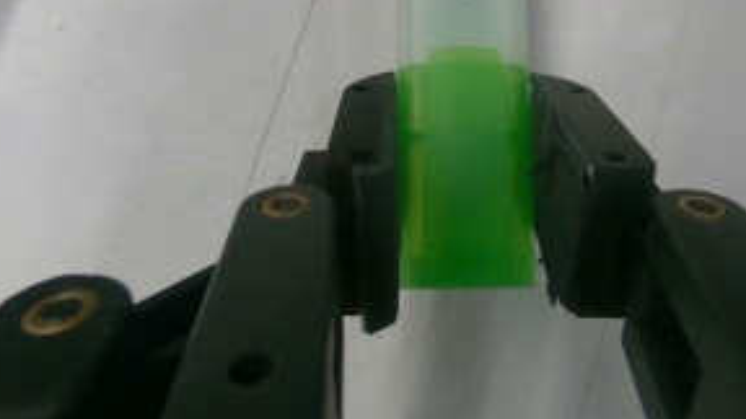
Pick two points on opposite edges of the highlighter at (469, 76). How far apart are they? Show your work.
Physical size ≈ 2.2 cm
Endpoints: (396, 78), (528, 76)
Size in pixels = √((528 - 396)² + (78 - 76)²) = 132 px
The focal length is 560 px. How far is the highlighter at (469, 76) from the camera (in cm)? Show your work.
Distance from the camera = focal length × physical size / size in pixels = 560 × 2.2 / 132 = 9.3 cm
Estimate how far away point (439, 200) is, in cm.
9.2
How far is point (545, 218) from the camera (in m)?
0.093
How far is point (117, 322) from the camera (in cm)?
6.0
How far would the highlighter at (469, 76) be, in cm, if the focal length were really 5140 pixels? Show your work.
Distance from the camera = focal length × physical size / size in pixels = 5140 × 2.2 / 132 = 85.7 cm
